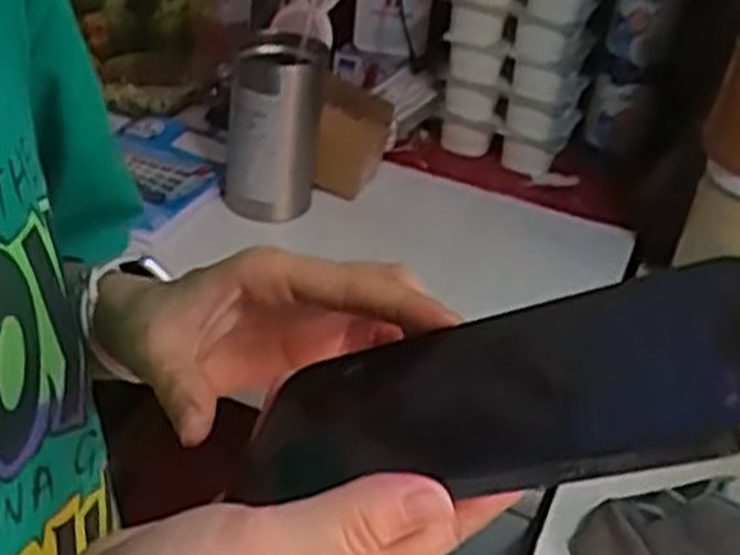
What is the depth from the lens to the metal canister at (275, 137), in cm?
99.1
